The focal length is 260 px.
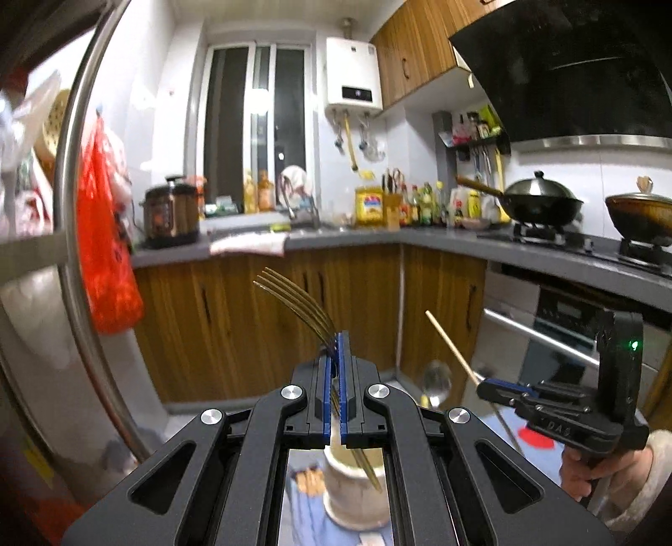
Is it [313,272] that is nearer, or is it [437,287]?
[437,287]

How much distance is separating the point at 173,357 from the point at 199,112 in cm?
148.2

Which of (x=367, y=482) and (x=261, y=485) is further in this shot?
(x=367, y=482)

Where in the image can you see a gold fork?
(294,300)

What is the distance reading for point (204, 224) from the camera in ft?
4.336

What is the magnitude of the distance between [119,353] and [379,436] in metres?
1.039

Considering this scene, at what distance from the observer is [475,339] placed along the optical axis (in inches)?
28.74

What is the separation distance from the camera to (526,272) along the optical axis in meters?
0.585

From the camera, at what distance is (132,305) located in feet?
2.031

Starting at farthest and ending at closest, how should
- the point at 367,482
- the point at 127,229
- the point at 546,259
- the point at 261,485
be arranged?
the point at 127,229 → the point at 546,259 → the point at 367,482 → the point at 261,485

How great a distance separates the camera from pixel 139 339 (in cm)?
83.6

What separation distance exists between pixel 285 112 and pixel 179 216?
1080mm

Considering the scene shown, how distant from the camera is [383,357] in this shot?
1.226 metres

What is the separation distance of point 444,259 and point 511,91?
805 mm

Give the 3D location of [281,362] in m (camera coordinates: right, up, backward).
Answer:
(-0.239, -0.364, -1.063)

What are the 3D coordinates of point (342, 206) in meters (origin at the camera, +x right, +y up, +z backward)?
(0.031, 0.420, -1.492)

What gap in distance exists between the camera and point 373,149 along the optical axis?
1515 mm

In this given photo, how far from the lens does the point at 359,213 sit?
1.442 metres
